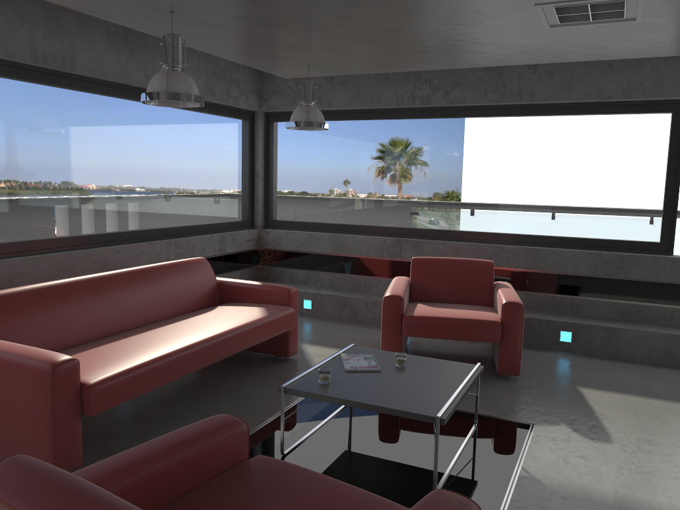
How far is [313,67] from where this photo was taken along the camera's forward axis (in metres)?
5.38

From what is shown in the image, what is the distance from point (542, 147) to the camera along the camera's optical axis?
20.4 ft

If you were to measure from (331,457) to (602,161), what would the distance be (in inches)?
169

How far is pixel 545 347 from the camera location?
19.3 feet

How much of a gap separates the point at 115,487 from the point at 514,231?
5.37 metres

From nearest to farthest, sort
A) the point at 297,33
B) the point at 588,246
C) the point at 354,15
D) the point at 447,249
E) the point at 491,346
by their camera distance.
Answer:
the point at 354,15 → the point at 297,33 → the point at 491,346 → the point at 588,246 → the point at 447,249

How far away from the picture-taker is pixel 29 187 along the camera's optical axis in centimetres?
476

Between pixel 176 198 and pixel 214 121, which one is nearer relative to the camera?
pixel 176 198

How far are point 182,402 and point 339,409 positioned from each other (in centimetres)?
114

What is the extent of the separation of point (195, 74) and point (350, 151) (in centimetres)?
201

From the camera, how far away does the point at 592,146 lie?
19.8 feet

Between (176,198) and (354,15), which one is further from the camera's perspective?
(176,198)

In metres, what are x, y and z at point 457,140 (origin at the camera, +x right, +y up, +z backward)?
(1.32, 1.28, -6.60)

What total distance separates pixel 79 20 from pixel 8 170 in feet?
4.55

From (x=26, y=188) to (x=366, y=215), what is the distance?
3.74 m

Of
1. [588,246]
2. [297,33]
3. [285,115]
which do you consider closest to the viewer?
[297,33]

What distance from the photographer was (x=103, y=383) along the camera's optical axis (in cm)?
323

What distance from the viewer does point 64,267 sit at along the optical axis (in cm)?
494

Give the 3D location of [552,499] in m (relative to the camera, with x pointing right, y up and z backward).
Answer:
(1.11, -1.28, -3.08)

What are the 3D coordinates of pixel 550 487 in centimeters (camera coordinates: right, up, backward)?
(114, -126, -320)

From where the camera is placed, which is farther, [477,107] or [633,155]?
[477,107]

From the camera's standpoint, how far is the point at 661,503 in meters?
3.06

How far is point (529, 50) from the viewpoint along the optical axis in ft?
14.8
